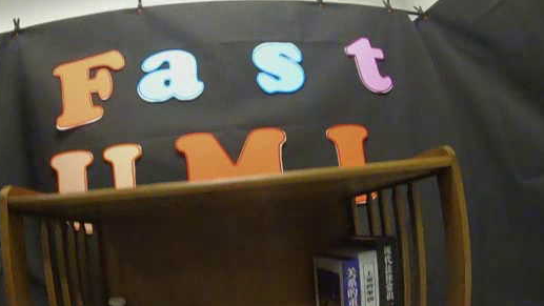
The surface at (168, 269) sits 0.7 metres from the camera.
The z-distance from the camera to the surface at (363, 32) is 1.5 metres.
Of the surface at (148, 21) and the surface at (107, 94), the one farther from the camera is the surface at (148, 21).
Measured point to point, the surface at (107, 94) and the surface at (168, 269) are 0.8 metres apart.
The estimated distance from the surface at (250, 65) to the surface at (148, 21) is 0.5 metres.
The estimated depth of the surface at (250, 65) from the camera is 1.2 metres.
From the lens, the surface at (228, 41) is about 1.3 metres away.
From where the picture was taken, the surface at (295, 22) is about 1.4 metres away.
